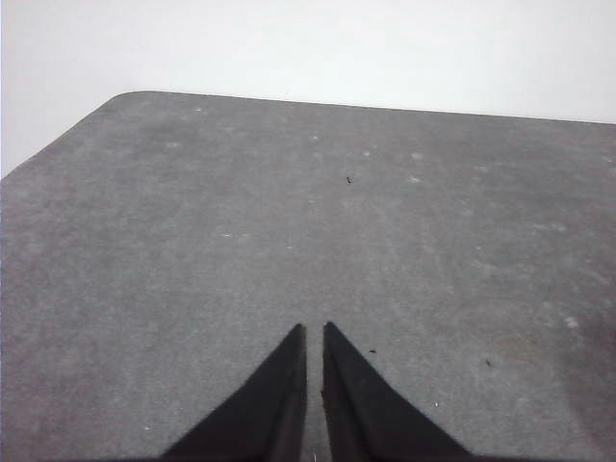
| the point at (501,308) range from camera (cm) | 32.0 |
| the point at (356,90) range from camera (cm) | 70.8 |
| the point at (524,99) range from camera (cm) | 72.2 |
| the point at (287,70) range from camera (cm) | 68.8 |
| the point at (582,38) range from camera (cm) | 67.0 |
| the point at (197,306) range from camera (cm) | 30.0 |
